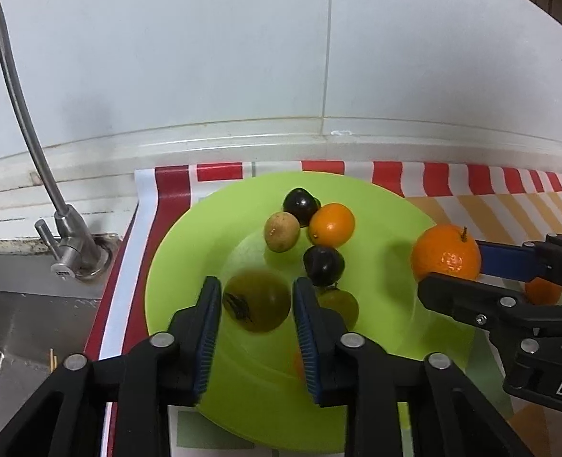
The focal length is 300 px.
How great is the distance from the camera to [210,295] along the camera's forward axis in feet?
0.322

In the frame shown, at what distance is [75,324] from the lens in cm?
17.9

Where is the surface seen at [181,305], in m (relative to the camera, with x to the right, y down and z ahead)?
(-0.059, 0.047, 0.167)

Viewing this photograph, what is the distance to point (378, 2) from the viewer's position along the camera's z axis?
0.185 m

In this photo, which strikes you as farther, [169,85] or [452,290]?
[169,85]

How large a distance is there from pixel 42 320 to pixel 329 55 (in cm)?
33.3

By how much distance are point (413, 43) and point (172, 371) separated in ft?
0.975

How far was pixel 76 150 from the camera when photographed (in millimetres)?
233

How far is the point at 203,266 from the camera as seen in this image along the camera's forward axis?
19.3 cm

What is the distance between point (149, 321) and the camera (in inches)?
5.93

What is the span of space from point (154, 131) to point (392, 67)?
232mm

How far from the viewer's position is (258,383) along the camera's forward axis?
5.48 inches

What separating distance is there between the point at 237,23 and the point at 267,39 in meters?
0.027

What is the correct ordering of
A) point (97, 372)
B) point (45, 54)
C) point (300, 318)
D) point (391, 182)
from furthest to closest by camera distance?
1. point (391, 182)
2. point (45, 54)
3. point (300, 318)
4. point (97, 372)

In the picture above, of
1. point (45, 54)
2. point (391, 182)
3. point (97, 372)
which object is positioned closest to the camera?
point (97, 372)

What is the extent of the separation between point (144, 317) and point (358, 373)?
15.6 cm

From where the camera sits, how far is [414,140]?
0.915 ft

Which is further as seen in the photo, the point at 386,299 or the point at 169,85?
the point at 169,85

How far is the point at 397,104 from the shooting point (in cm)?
25.9

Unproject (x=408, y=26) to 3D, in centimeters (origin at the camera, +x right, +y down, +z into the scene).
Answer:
(12.1, -17.9, 20.2)

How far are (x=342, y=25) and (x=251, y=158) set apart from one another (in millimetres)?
146

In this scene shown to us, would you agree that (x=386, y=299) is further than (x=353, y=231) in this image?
No

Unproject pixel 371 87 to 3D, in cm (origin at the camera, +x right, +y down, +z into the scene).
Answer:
(8.7, -13.0, 24.4)
